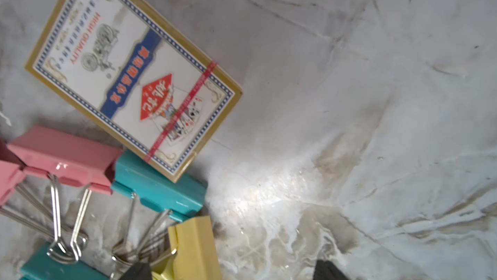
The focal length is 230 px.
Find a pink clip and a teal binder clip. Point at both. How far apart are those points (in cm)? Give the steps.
Pink clip: at (58, 153), depth ≈ 12.3 cm
Teal binder clip: at (140, 181), depth ≈ 13.0 cm
Offset across the image ≈ 4.3 cm
Depth offset = 13.0 − 12.3 = 0.7 cm
Straight-line distance = √(offset across the image² + depth offset²) = √(4.3² + 0.7²) = 4.4 cm
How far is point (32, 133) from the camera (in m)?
0.127
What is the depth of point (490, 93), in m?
0.132
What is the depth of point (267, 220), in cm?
15.3
